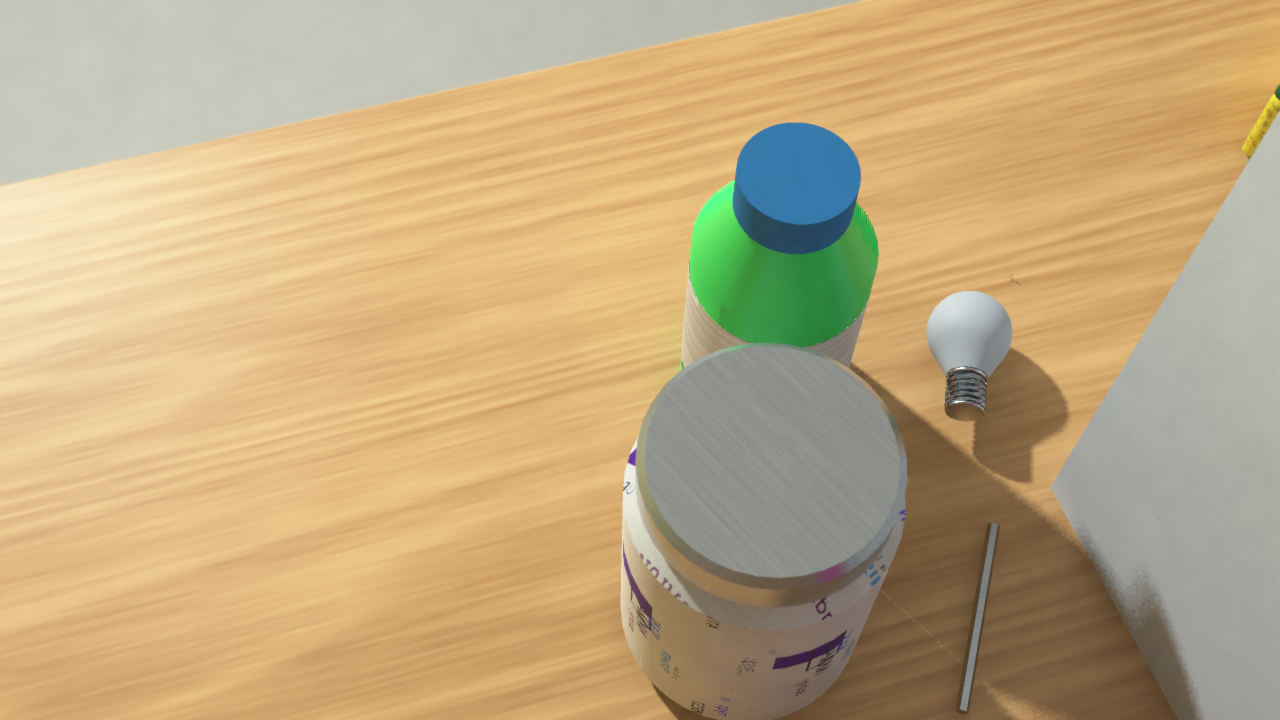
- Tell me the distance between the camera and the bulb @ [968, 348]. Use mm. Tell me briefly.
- Approximately 449mm.
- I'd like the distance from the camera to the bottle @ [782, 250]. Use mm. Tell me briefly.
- The bottle @ [782, 250] sits about 376mm away.
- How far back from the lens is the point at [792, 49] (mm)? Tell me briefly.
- Looks like 528mm.
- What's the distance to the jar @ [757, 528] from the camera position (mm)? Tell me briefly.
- The depth is 335mm.
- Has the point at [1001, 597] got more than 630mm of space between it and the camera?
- no
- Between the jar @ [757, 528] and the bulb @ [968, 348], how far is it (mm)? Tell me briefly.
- roughly 140mm
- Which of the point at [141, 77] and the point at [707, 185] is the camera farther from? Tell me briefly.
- The point at [141, 77] lies farther out.
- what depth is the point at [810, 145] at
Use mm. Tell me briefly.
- Maybe 376mm.
